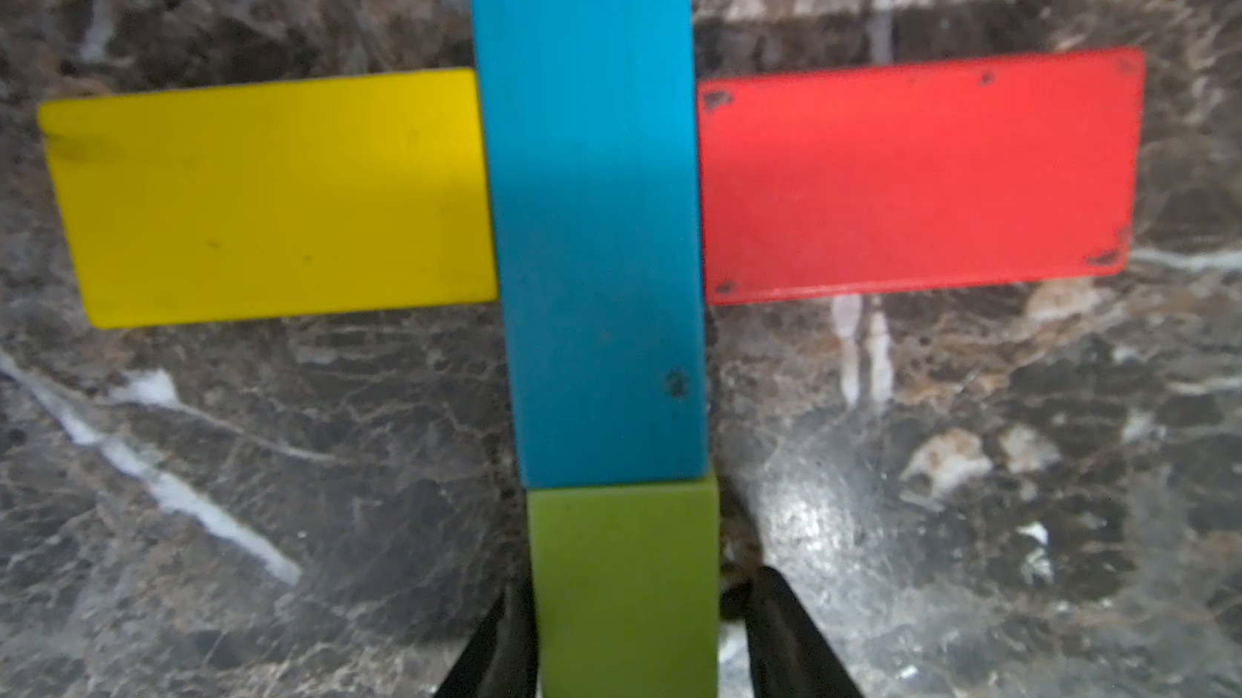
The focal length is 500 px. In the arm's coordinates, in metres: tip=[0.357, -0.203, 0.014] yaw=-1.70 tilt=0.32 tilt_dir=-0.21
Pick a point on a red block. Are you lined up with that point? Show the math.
Red block: pixel (914, 177)
Spot straight below the gripper: (636, 589)
Error right in the image ≈ 0.038 m
Error up in the image ≈ 0.071 m
Image right, in the arm's axes = (cos(yaw), sin(yaw)) = (cos(-1.70), sin(-1.70)) = (-0.129, -0.992)
Image up, in the arm's axes = (-sin(yaw), cos(yaw)) = (0.992, -0.129)
Move = error right * image right + error up * image up = 0.038 * (-0.129, -0.992) + 0.071 * (0.992, -0.129) = (0.066, -0.047) m
New position = tip + move = (0.357, -0.203) + (0.066, -0.047) = (0.423, -0.250) m
Distance to move = sqrt(0.066^2 + (-0.047)^2) = 0.081 m
Lined up (within 0.02 m)? 0.081 >= 0.02, so no
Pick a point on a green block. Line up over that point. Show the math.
Green block: pixel (625, 647)
Spot straight below the gripper: (636, 589)
Error right in the image ≈ -0.002 m
Error up in the image ≈ 0.001 m
Image right, in the arm's axes = (cos(yaw), sin(yaw)) = (cos(-1.70), sin(-1.70)) = (-0.129, -0.992)
Image up, in the arm's axes = (-sin(yaw), cos(yaw)) = (0.992, -0.129)
Move = error right * image right + error up * image up = -0.002 * (-0.129, -0.992) + 0.001 * (0.992, -0.129) = (0.001, 0.002) m
New position = tip + move = (0.357, -0.203) + (0.001, 0.002) = (0.358, -0.201) m
Distance to move = sqrt(0.001^2 + 0.002^2) = 0.002 m
Lined up to begin with (within 0.02 m)? 0.002 < 0.02, so yes
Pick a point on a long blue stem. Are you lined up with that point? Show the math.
Long blue stem: pixel (592, 183)
Spot straight below the gripper: (636, 589)
Error right in the image ≈ -0.006 m
Error up in the image ≈ 0.070 m
Image right, in the arm's axes = (cos(yaw), sin(yaw)) = (cos(-1.70), sin(-1.70)) = (-0.129, -0.992)
Image up, in the arm's axes = (-sin(yaw), cos(yaw)) = (0.992, -0.129)
Move = error right * image right + error up * image up = -0.006 * (-0.129, -0.992) + 0.070 * (0.992, -0.129) = (0.070, -0.003) m
New position = tip + move = (0.357, -0.203) + (0.070, -0.003) = (0.427, -0.206) m
Distance to move = sqrt(0.070^2 + (-0.003)^2) = 0.070 m
Lined up (within 0.02 m)? 0.070 >= 0.02, so no
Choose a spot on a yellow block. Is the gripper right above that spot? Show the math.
Yellow block: pixel (266, 198)
Spot straight below the gripper: (636, 589)
Error right in the image ≈ -0.051 m
Error up in the image ≈ 0.068 m
Image right, in the arm's axes = (cos(yaw), sin(yaw)) = (cos(-1.70), sin(-1.70)) = (-0.129, -0.992)
Image up, in the arm's axes = (-sin(yaw), cos(yaw)) = (0.992, -0.129)
Move = error right * image right + error up * image up = -0.051 * (-0.129, -0.992) + 0.068 * (0.992, -0.129) = (0.074, 0.042) m
New position = tip + move = (0.357, -0.203) + (0.074, 0.042) = (0.431, -0.161) m
Distance to move = sqrt(0.074^2 + 0.042^2) = 0.085 m
Lined up (within 0.02 m)? 0.085 >= 0.02, so no
